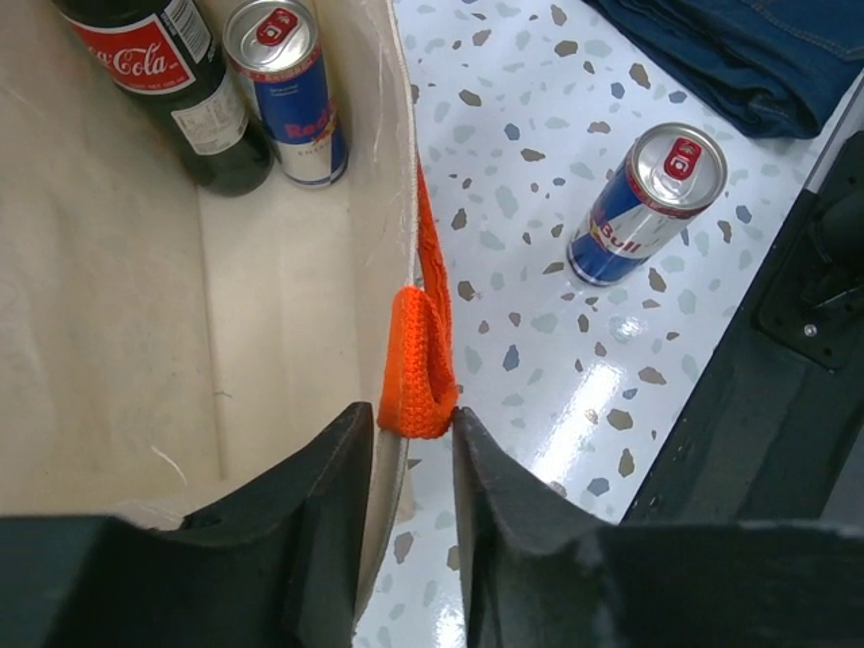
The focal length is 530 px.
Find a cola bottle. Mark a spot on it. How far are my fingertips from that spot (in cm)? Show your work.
Where the fingertips would meet: pixel (411, 415), depth ≈ 14.8 cm
Cola bottle: pixel (159, 53), depth ≈ 26.2 cm
Forward = object depth - fingertip depth = 26.2 - 14.8 = 11.4 cm
Right of the fingertips ≈ -13.3 cm
Down from the fingertips ≈ -16.3 cm
Straight-line distance = √(forward² + right² + down²) = √(11.4² + (-13.3)² + (-16.3)²) = 23.9 cm
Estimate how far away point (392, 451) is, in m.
0.128
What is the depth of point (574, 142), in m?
0.428
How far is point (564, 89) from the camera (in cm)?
44.0
